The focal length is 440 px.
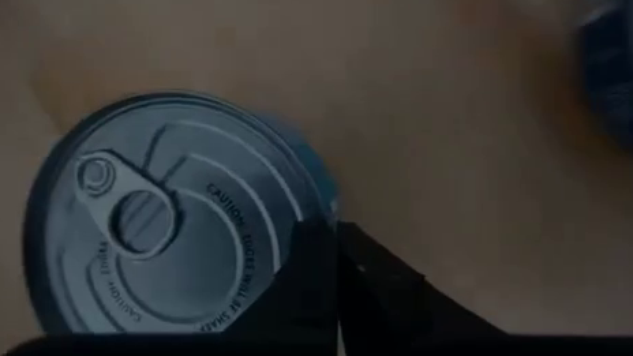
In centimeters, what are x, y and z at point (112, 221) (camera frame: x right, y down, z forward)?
(-5.1, 1.1, 10.9)

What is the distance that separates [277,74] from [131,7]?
0.053 meters

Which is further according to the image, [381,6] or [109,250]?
[381,6]

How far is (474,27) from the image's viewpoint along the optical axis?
13.6cm

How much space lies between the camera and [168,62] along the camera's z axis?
0.141 meters

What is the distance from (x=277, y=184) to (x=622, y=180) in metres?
0.105

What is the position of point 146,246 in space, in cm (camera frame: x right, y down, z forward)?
(-4.2, 1.7, 10.9)

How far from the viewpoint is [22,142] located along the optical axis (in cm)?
15.0

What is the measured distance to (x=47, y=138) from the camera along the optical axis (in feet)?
0.487

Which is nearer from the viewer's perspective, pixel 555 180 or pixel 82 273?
pixel 82 273

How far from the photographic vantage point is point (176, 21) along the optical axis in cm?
13.9

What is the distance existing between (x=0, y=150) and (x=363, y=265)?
14.1 centimetres

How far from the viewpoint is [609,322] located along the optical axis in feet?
0.453

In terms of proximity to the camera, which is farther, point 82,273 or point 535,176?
point 535,176

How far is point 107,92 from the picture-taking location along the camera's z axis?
0.144 m

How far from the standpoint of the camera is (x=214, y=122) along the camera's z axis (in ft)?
0.347

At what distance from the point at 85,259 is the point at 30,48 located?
0.273 feet

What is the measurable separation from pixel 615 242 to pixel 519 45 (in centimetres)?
6.7

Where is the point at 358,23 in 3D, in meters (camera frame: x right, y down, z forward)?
(0.013, -0.048, 0.138)

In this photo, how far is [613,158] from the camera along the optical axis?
0.134 metres

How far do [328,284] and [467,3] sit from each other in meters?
0.105
